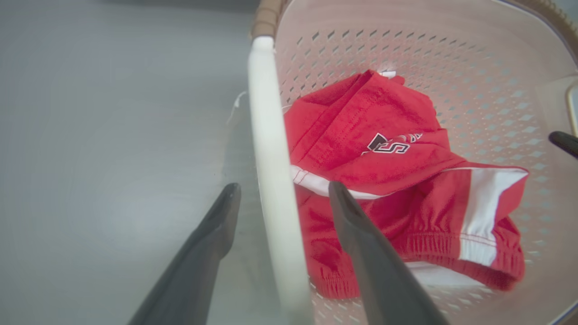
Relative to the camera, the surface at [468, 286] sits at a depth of one hundred seventy-nine millimetres.
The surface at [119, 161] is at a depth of two hundred nineteen millimetres.
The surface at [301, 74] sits one hundred ninety-two millimetres from the camera.
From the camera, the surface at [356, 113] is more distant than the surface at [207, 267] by one hundred thirty-eight millimetres.
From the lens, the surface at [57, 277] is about one hundred ninety-two millimetres away.
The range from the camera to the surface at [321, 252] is two hundred three millimetres.
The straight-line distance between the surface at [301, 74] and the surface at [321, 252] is one hundred sixty-one millimetres.
